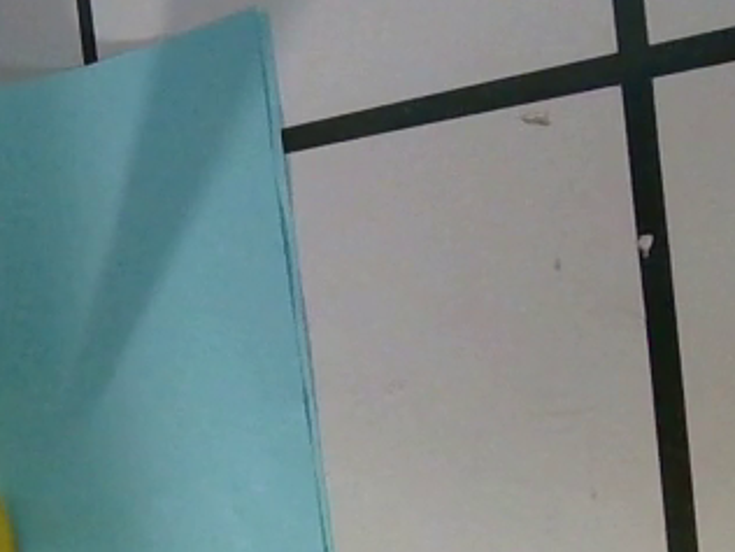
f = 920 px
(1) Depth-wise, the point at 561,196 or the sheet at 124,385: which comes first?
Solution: point at 561,196
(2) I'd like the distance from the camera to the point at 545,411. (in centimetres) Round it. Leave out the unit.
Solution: 12
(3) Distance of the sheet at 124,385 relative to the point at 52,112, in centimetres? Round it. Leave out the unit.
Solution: 5
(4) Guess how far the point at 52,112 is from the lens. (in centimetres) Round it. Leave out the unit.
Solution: 18
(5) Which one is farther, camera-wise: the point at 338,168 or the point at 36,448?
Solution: point at 36,448
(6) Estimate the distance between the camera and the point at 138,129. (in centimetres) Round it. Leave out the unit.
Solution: 16
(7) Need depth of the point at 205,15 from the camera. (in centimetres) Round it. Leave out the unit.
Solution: 15
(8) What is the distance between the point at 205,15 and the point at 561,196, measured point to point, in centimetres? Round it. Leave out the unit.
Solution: 7
